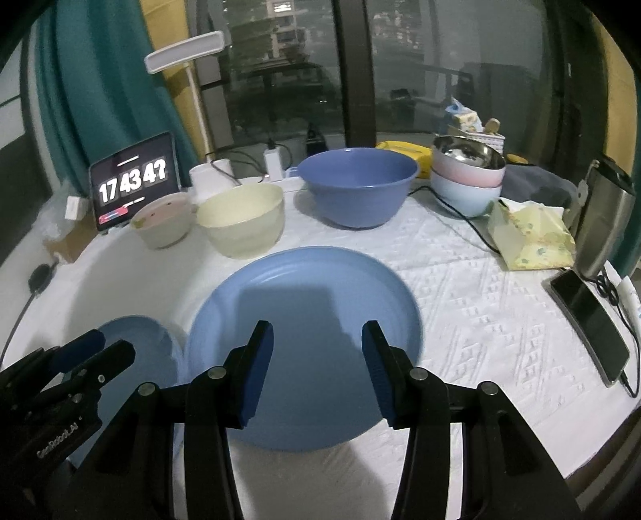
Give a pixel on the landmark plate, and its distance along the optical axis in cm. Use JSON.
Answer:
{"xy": [140, 344], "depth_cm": 20.3}

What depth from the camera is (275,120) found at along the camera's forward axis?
22.41 inches

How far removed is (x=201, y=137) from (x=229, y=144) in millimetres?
159

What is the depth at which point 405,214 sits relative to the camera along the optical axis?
353mm

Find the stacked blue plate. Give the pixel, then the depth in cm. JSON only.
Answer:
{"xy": [313, 304], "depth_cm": 23.1}

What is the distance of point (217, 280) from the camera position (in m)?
0.285

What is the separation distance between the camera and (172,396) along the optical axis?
0.065 metres

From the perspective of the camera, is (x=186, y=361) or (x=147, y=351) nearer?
(x=186, y=361)

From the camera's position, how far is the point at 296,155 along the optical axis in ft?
2.105

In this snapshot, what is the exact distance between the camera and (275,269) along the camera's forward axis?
25.7cm

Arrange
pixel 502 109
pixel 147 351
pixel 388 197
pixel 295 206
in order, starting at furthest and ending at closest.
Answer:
pixel 502 109 → pixel 295 206 → pixel 388 197 → pixel 147 351

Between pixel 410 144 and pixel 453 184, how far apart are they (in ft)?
0.626

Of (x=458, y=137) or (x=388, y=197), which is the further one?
(x=458, y=137)

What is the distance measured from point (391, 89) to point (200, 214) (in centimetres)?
54.5

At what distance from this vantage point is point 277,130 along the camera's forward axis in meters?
0.587

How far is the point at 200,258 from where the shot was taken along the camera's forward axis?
323mm

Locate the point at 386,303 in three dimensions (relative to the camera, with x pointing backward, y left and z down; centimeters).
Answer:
(-20.8, -6.0, 3.7)

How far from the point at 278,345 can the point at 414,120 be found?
0.649 metres

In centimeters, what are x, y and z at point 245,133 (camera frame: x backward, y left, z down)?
(-58.2, 19.4, -34.5)
